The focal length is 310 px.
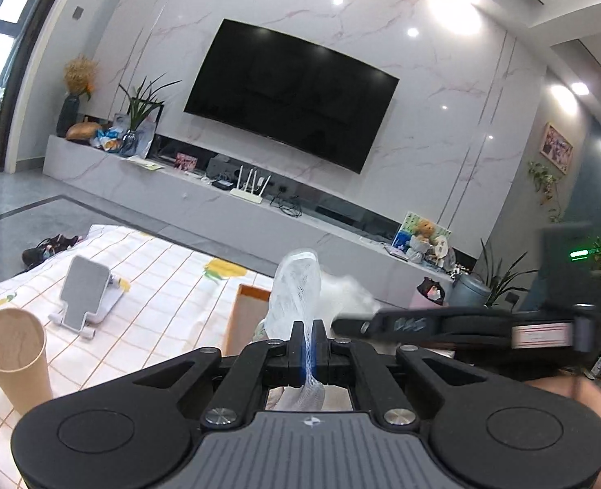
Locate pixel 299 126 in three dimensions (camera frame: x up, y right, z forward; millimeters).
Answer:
(711, -7, 1741)

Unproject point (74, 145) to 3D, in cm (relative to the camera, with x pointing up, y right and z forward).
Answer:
(68.9, -156.2, 158.5)

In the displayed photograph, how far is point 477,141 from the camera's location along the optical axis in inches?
71.59

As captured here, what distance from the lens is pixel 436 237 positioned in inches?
77.66

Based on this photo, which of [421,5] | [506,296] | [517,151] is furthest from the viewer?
[506,296]

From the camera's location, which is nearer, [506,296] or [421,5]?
[421,5]

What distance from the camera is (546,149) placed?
1808 mm

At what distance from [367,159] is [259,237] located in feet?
2.767

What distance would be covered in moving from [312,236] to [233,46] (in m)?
1.304

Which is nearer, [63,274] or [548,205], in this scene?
[63,274]

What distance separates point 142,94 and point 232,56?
66.1 cm

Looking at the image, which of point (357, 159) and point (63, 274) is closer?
point (63, 274)

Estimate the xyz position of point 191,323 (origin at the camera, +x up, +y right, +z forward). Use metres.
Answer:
(-0.113, -0.158, 0.410)

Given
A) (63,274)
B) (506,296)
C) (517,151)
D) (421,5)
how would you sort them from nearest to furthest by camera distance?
(63,274) < (421,5) < (517,151) < (506,296)

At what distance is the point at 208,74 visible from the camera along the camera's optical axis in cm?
163.7

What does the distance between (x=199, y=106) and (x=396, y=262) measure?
1.573 meters

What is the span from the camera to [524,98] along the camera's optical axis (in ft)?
5.549

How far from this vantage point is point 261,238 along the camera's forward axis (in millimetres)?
1779

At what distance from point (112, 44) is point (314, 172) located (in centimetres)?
190.0

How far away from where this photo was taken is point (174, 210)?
5.668ft

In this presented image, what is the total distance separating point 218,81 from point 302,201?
0.960 metres

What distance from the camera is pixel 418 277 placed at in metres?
1.843

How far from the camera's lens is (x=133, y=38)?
161.2 cm
